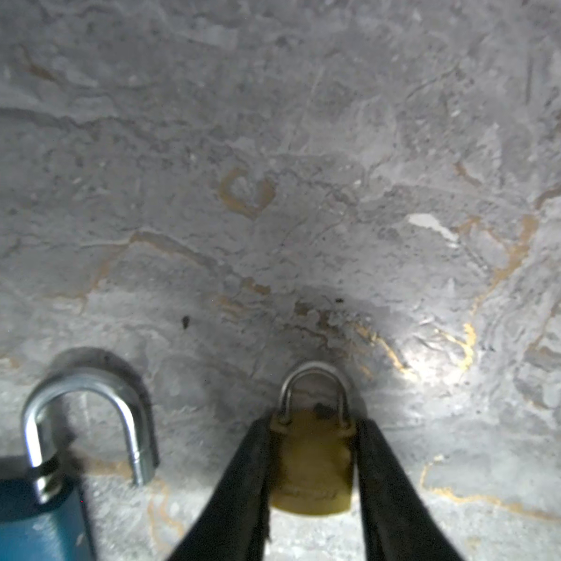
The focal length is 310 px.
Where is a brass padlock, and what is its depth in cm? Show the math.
Location: (311, 484)
Edges: (274, 438), (353, 439)
Span in the image = sqrt((353 - 274)**2 + (439 - 438)**2) = 79 px
True span ~ 2.3 cm
Distance = focal length * true span / span in the image = 310 * 2.3 / 79 = 9.0 cm
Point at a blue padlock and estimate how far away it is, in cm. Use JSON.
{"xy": [9, 519], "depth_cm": 8.7}
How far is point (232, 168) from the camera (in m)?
0.083
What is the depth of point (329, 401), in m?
0.095
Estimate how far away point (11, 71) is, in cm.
7.8
